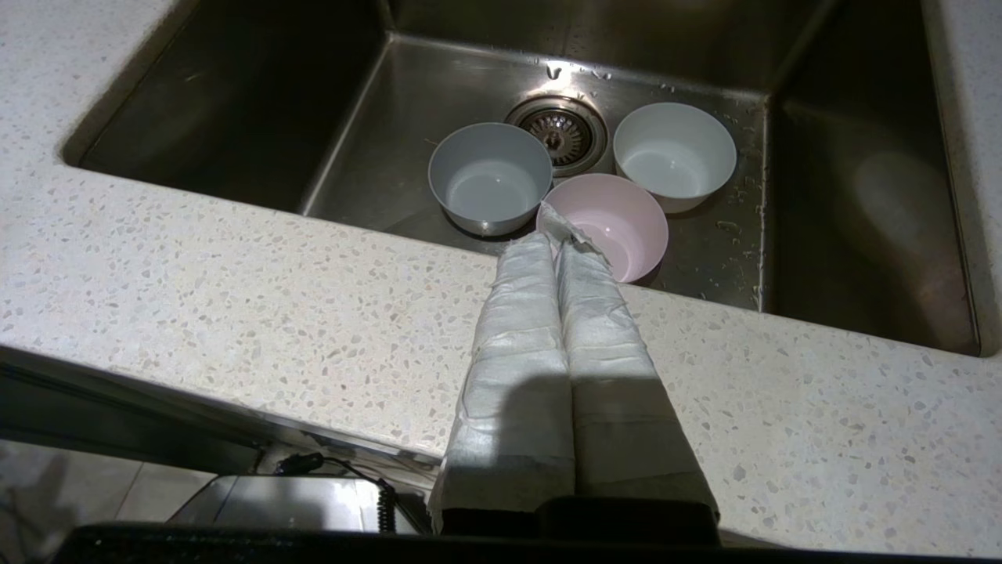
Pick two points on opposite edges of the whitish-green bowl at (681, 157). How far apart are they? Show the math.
Physical size ≈ 12.0 cm
Opposite edges: (631, 112), (717, 189)
Size in pixels = √((717 − 631)² + (189 − 112)²) = 115 px
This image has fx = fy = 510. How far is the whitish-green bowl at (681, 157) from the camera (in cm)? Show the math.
Depth = focal length × physical size ÷ size in pixels = 510 × 12.0 ÷ 115 = 53.2 cm
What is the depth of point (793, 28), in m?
0.489
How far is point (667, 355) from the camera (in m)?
0.215
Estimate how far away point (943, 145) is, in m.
0.296
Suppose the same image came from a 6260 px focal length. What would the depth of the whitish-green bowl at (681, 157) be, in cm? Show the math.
Depth = focal length × physical size ÷ size in pixels = 6260 × 12.0 ÷ 115 = 653.2 cm
